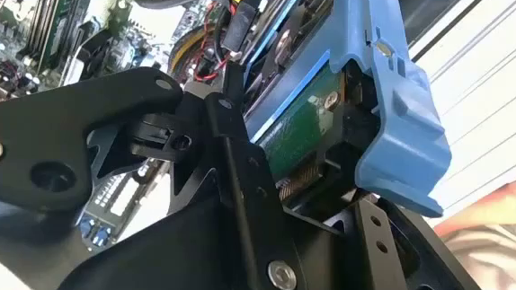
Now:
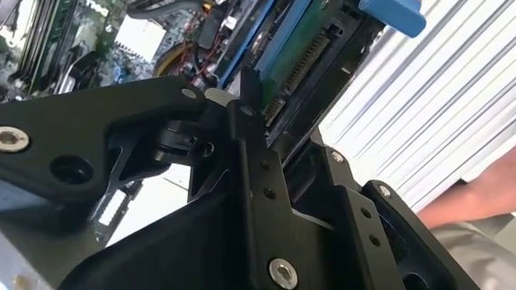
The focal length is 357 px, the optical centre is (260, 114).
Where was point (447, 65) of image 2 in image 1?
[509, 60]
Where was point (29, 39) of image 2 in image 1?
[36, 13]
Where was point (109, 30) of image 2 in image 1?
[122, 5]
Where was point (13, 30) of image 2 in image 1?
[19, 3]
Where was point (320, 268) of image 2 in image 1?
on the gripper
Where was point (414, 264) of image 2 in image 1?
on the gripper
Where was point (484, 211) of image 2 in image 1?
out of view
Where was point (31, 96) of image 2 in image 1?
[40, 75]
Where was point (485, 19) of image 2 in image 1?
out of view
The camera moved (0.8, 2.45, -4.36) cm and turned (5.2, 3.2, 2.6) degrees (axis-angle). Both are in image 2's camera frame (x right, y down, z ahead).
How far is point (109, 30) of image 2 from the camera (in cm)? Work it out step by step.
In image 1: (122, 5)
Lens distortion: small
Without the rotation = (122, 5) rotated by (-5.2, -3.2, -2.6) degrees = (98, 44)
Parallax in y = 44 - 30 = 14 px
Pixels from centre = 44 - 114 = -70 px
Depth = (focal length * move down - pixels from centre * move ahead) / parallax = (357 * 2.45 - (-70) * (-4.36)) / 14 = (874.65 - 305.2) / 14 = 569.45 / 14 = 40.7 cm
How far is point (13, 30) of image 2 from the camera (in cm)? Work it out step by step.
In image 1: (19, 3)
Lens distortion: small
Without the rotation = (19, 3) rotated by (-5.2, -3.2, -2.6) degrees = (-9, 45)
Parallax in x = -9 - 13 = -22 px
Pixels from centre = -9 - 260 = -269 px
Depth = (focal length * move right - pixels from centre * move ahead) / parallax = (357 * 0.8 - (-269) * (-4.36)) / (-22) = (285.6 - 1172.84) / (-22) = -887.24 / (-22) = 40.3 cm
